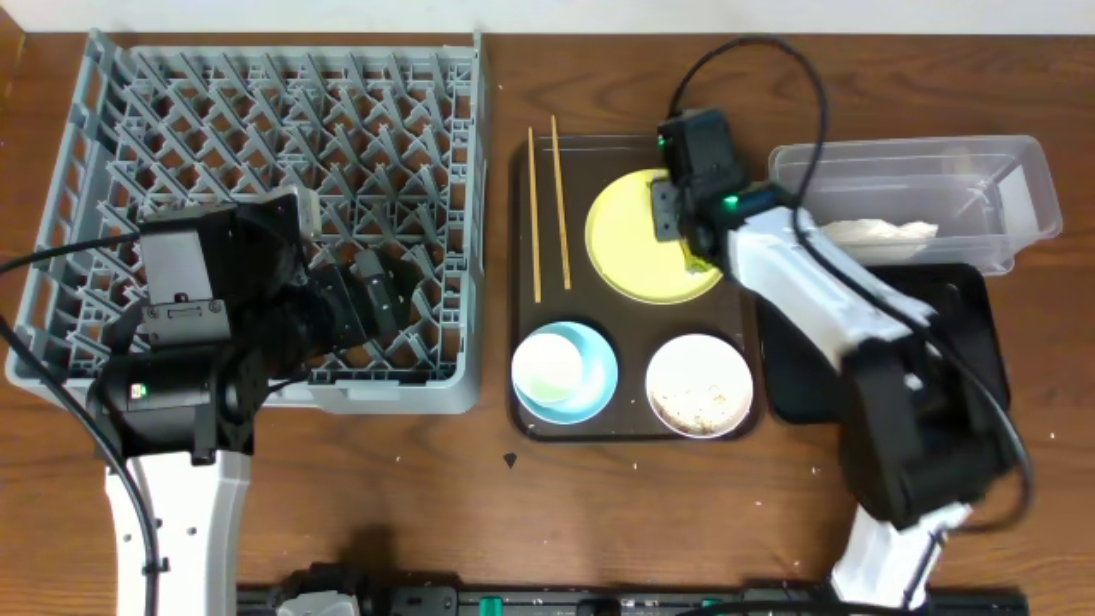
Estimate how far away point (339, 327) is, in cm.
59.1
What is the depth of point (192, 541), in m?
0.415
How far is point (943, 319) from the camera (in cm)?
49.0
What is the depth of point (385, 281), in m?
0.593
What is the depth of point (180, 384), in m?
0.434
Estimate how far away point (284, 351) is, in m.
0.546
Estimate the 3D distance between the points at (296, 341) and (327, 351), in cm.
4.8
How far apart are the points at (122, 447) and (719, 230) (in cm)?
45.8
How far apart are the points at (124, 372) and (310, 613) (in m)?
0.304
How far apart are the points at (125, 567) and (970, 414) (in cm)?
50.7
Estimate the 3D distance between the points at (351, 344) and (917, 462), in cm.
39.9
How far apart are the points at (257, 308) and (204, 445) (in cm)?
13.9
